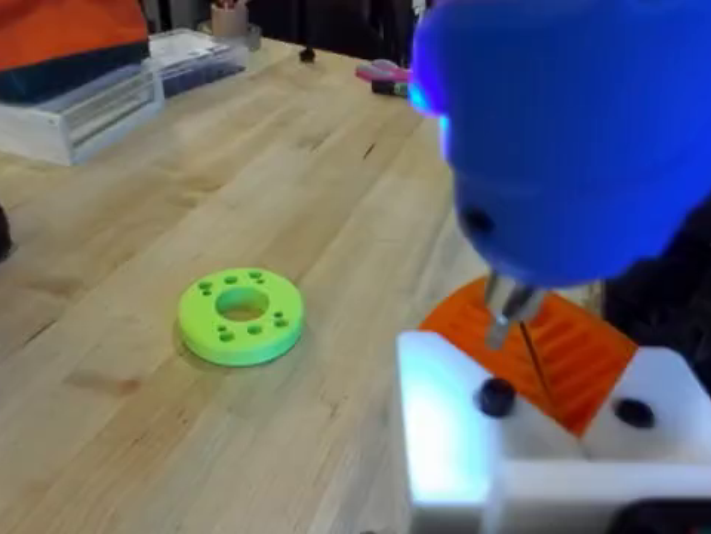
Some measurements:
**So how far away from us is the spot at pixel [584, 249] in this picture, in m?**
I'd estimate 0.101 metres.

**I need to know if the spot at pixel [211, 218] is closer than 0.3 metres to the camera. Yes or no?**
no

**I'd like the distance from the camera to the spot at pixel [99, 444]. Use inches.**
Depth: 12.4 inches.

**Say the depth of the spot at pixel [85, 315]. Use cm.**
The spot at pixel [85, 315] sits about 39.4 centimetres away.

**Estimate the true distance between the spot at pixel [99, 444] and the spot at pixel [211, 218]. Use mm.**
Just about 244 millimetres.

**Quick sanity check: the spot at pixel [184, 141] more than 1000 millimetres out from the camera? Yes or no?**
no

